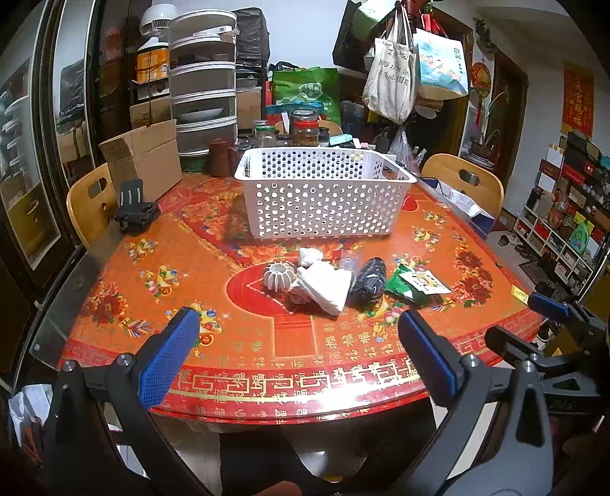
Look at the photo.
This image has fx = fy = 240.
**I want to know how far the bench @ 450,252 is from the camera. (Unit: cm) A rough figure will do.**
not in view

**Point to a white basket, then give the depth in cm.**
324,198, 36 cm

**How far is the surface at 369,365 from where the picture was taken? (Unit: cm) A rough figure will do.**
23 cm

